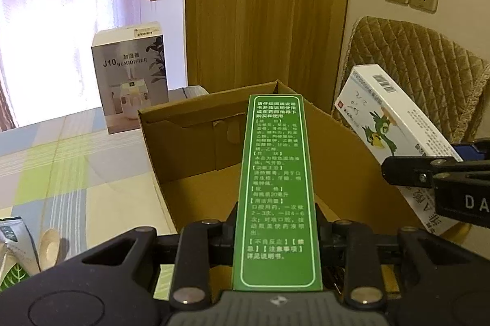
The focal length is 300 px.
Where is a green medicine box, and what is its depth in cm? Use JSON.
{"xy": [275, 185], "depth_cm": 12.0}
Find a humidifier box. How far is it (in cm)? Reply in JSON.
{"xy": [130, 76], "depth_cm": 48.7}
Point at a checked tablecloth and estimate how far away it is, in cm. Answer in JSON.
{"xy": [41, 169], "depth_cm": 41.6}
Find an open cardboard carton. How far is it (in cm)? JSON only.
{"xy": [187, 140], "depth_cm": 41.1}
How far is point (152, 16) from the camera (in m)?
0.960
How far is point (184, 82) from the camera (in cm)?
72.5
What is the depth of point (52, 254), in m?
0.278
